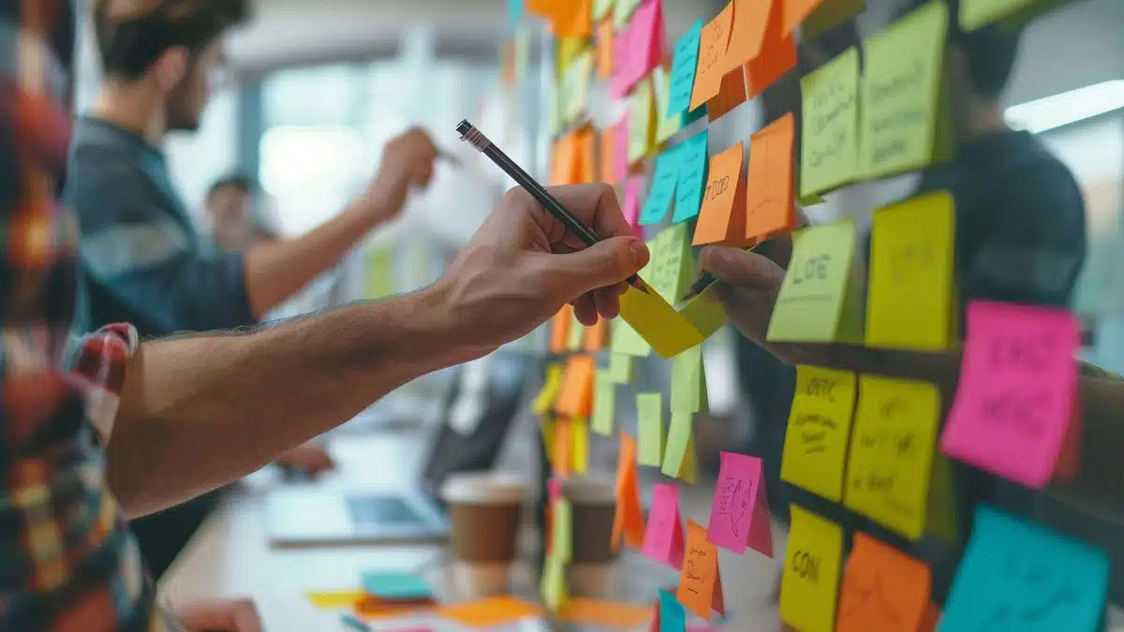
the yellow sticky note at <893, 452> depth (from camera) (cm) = 67.6
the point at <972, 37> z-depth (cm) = 62.3
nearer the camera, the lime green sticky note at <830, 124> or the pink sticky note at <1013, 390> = pink sticky note
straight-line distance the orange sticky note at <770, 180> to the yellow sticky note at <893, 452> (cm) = 20.1
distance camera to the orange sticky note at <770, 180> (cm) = 80.5
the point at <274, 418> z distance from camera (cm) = 96.8
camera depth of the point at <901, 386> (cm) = 67.1
